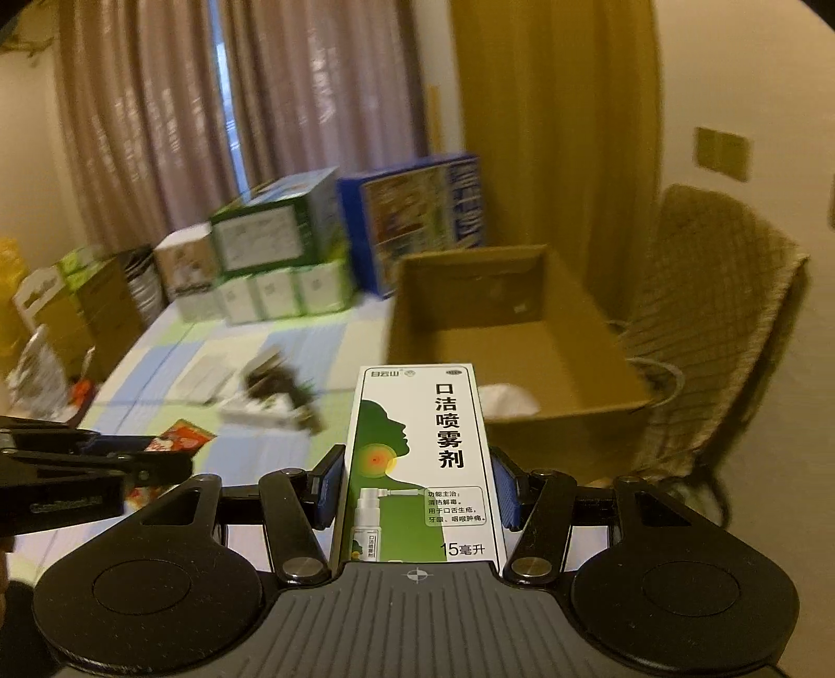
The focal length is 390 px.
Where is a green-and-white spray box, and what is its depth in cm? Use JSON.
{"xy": [418, 497], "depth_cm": 11.5}
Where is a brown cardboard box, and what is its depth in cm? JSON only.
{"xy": [509, 312], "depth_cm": 58.5}
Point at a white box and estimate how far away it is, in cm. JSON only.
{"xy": [274, 286], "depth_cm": 66.6}
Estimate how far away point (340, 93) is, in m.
1.278
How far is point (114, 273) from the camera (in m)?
1.201
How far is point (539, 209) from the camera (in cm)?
82.7
